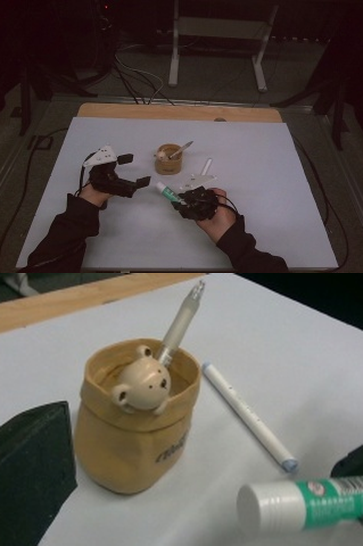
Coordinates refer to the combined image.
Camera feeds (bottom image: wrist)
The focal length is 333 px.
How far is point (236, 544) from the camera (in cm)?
21.6
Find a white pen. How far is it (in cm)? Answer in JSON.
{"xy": [249, 416], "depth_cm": 30.0}
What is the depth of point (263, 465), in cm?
27.3
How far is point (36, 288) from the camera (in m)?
1.731
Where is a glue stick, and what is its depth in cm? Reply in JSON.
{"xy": [312, 499], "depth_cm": 16.4}
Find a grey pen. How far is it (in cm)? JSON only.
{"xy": [181, 323], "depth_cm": 22.7}
